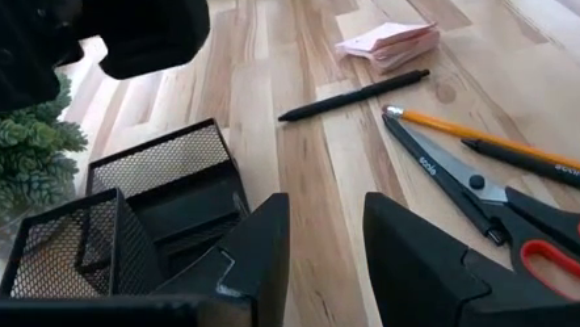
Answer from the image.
Question: If objects in the photo were listed from top to bottom, which of the scissors at (547, 231) or the orange pencil at (437, 124) would come later?
(A) the orange pencil
(B) the scissors
Answer: (B) the scissors

Question: First claim: the scissors at (547, 231) is not nearer the camera than the black pen at (411, 78). Second claim: the black pen at (411, 78) is not nearer the camera than the scissors at (547, 231). Which is mistaken, the second claim or the first claim?
(A) the second claim
(B) the first claim
Answer: (B) the first claim

Question: Listing them right to left as the camera sees them, which should I name first, the orange pencil at (437, 124) or the scissors at (547, 231)?
(A) the scissors
(B) the orange pencil
Answer: (A) the scissors

Question: Nudging the black pen at (411, 78) sideways with fingers on its right side in the camera's view: toward the gripper or away from the gripper?
(A) away from the gripper
(B) toward the gripper
Answer: (B) toward the gripper

Question: Which of the black pen at (411, 78) or the scissors at (547, 231) would a ball rolled straight from the camera at constant speed hit first, if aimed at each in turn?
(A) the black pen
(B) the scissors
Answer: (B) the scissors

Question: If some code reports x(the black pen at (411, 78)) > x(the scissors at (547, 231)) for this photo, which way across the image, right or left, does its x-axis run?
(A) left
(B) right
Answer: (A) left

